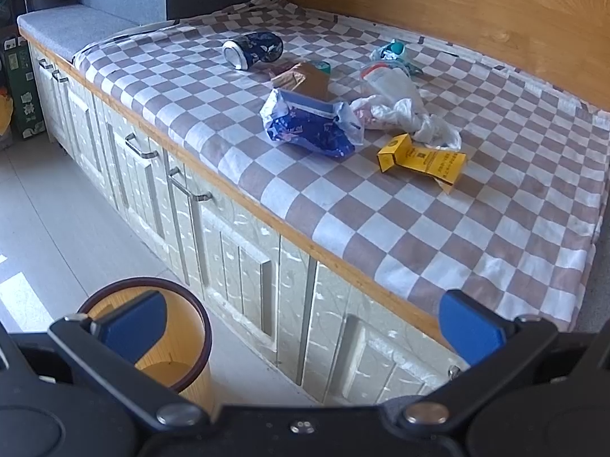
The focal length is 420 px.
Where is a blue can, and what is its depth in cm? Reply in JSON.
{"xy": [254, 50], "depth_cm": 72.0}
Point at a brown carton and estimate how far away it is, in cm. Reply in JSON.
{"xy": [312, 80], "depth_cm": 59.5}
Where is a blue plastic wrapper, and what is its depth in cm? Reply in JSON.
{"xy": [309, 128], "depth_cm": 51.5}
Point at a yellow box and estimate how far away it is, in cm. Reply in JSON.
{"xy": [422, 160], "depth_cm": 48.8}
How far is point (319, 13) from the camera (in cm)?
104.9
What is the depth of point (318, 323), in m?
0.596
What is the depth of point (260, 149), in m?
0.527
